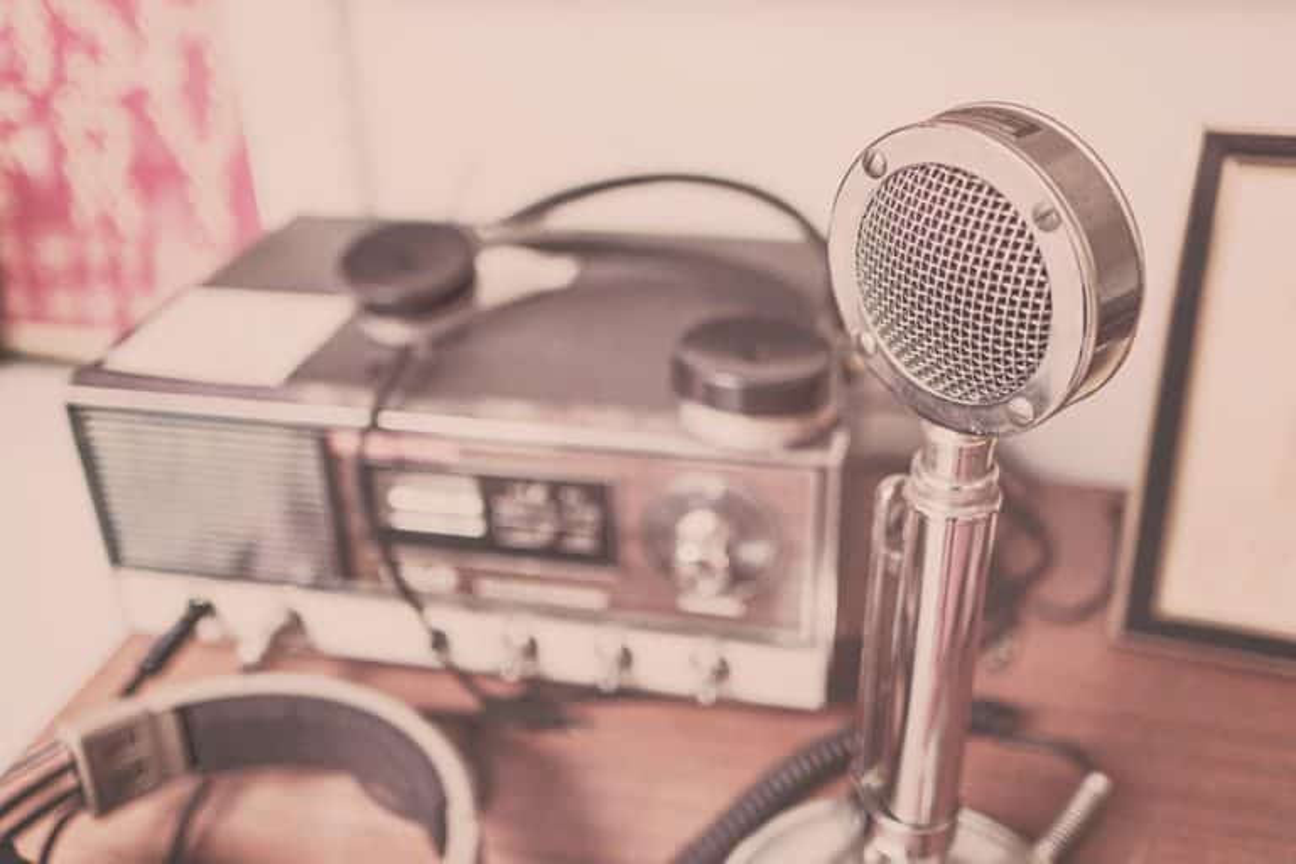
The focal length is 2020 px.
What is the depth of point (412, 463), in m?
0.76
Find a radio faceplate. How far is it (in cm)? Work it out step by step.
Pixel: (606, 534)
Edges: (353, 493), (832, 557)
Size in pixels = sqrt((832 - 353)**2 + (557 - 493)**2) = 483 px
True size ~ 18.1 cm
Distance = focal length * true size / size in pixels = 2020 * 18.1 / 483 = 75.7 cm
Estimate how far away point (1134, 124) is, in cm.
85.5
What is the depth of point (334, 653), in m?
0.81
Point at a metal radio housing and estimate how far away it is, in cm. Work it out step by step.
Pixel: (486, 483)
Edges: (81, 449), (851, 517)
Size in pixels = sqrt((851 - 81)**2 + (517 - 449)**2) = 773 px
True size ~ 29.5 cm
Distance = focal length * true size / size in pixels = 2020 * 29.5 / 773 = 77.1 cm
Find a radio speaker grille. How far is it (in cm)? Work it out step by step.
Pixel: (211, 496)
Edges: (83, 456), (333, 530)
Size in pixels = sqrt((333 - 83)**2 + (530 - 456)**2) = 261 px
True size ~ 10.1 cm
Distance = focal length * true size / size in pixels = 2020 * 10.1 / 261 = 78.2 cm
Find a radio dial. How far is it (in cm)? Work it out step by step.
Pixel: (711, 540)
Edges: (657, 505), (765, 574)
Size in pixels = sqrt((765 - 657)**2 + (574 - 505)**2) = 128 px
True size ~ 4.7 cm
Distance = focal length * true size / size in pixels = 2020 * 4.7 / 128 = 74.2 cm
